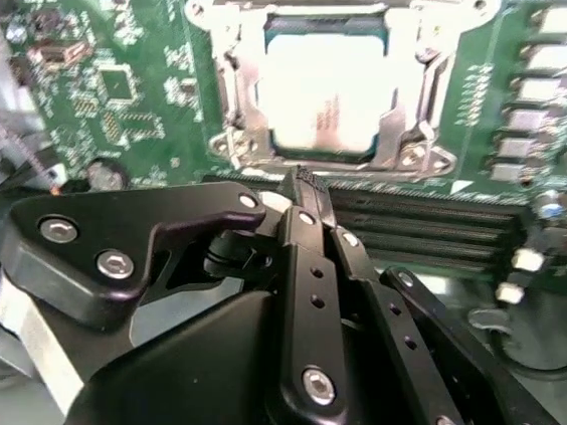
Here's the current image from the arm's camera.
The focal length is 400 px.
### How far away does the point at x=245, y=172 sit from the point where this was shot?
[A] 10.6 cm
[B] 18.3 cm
B

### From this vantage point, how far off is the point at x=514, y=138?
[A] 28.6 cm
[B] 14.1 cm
B

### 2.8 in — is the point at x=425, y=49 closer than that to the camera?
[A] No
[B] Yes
A

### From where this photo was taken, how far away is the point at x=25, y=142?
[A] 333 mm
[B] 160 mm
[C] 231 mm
C

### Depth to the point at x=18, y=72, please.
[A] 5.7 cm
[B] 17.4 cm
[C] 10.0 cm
B

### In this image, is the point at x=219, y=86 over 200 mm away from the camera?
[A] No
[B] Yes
A

